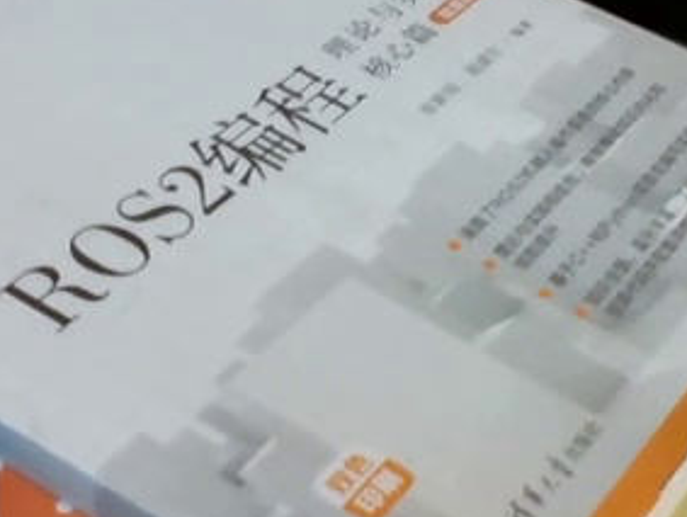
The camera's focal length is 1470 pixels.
the spot at pixel [23, 506] depth value	10.7 in.
the spot at pixel [226, 343] vs the spot at pixel [304, 44] nearer	The spot at pixel [226, 343].
the spot at pixel [115, 442] → the spot at pixel [226, 343] length	1.2 in.
the spot at pixel [40, 304] z distance from camera	11.4 in.
range to the spot at pixel [637, 411]	11.0 in.
